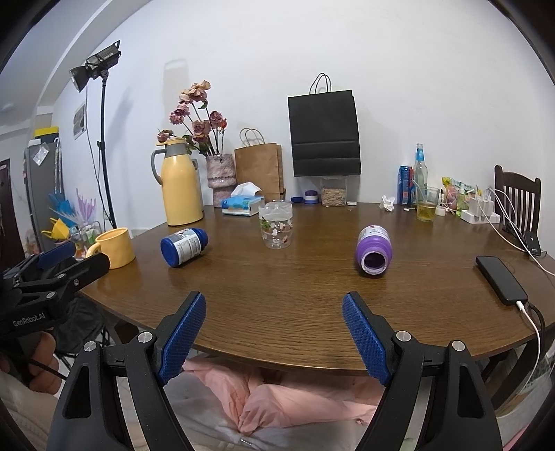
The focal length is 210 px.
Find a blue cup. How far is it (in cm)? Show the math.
Pixel: (184, 246)
Edge pixels: (178, 231), (192, 259)
Apparent size = √((192 - 178)² + (259 - 231)²) = 31 px
True size ≈ 6.2 cm
Depth = focal length × true size / apparent size = 210 × 6.2 / 31 = 42.0 cm
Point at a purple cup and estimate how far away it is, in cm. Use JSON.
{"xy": [374, 254], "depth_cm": 30.8}
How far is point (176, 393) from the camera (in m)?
0.272
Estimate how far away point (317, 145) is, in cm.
70.7
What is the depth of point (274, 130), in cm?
83.9
